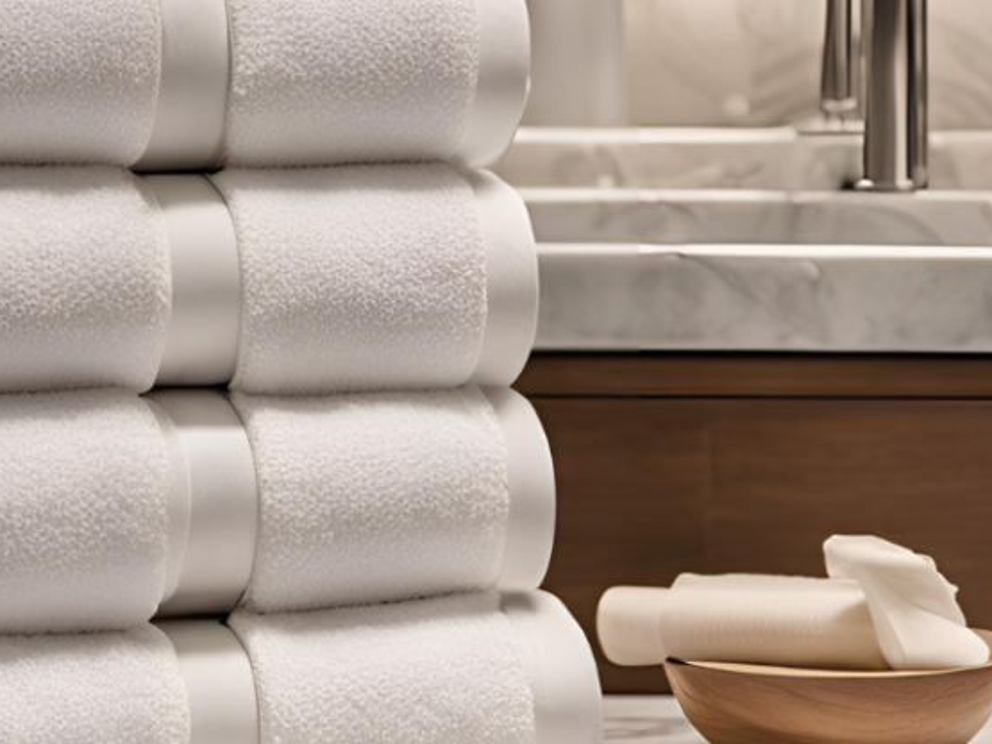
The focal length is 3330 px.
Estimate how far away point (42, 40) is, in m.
1.20
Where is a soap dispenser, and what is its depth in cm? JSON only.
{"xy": [571, 4], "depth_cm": 199.1}
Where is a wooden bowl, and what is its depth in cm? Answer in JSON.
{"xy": [842, 710], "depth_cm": 128.8}
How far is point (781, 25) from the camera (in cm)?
208.0
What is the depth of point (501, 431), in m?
1.28
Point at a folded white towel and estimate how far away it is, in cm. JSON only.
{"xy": [124, 725], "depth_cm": 121.5}
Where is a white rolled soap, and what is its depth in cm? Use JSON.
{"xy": [799, 616], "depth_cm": 130.1}
